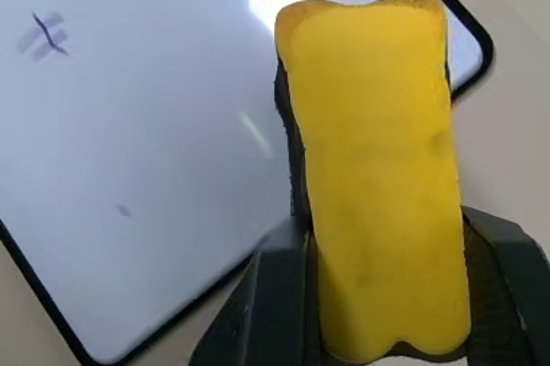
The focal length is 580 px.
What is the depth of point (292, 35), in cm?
9.2
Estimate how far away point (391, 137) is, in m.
0.09
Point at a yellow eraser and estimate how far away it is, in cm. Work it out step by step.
Pixel: (363, 64)
Endpoints: (359, 7), (387, 351)
Span in pixels = √((387 − 359)² + (351 − 7)²) = 345 px
Actual span ≈ 5.3 cm
Distance = focal length × actual span ÷ span in pixels = 580 × 5.3 ÷ 345 = 8.9 cm
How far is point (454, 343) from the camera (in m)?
0.09
